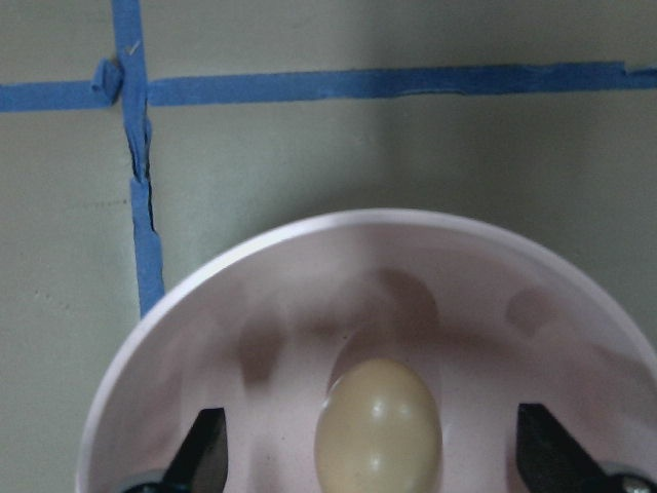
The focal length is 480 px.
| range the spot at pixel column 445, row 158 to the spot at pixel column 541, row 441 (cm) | 9.7 |
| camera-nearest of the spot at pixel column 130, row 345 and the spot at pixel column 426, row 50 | spot at pixel column 130, row 345 |
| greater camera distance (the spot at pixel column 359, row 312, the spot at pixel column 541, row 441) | spot at pixel column 359, row 312 |
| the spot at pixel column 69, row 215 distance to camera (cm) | 17.6 |
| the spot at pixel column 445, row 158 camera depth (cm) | 17.3 |
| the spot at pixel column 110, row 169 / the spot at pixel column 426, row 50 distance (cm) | 12.1 |
